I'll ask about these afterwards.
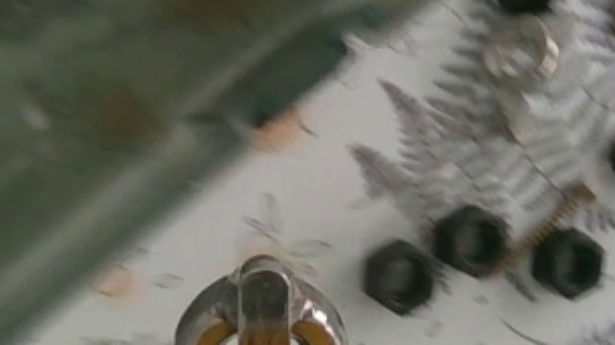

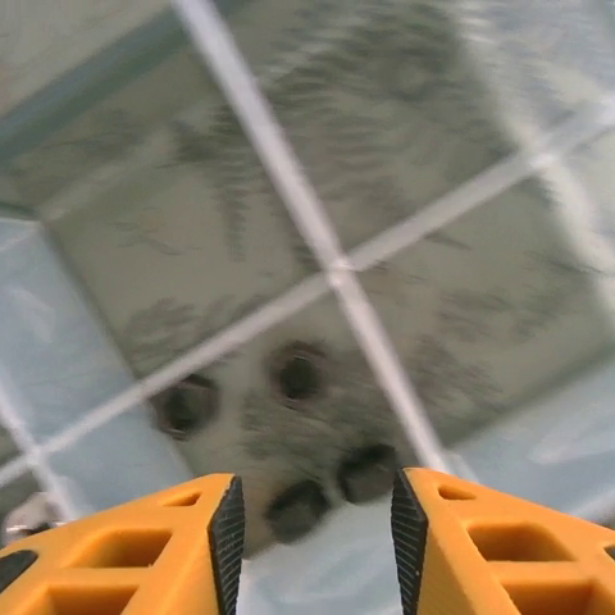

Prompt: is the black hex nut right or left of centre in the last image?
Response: Left

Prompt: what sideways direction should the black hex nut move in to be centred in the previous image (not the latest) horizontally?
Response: Left

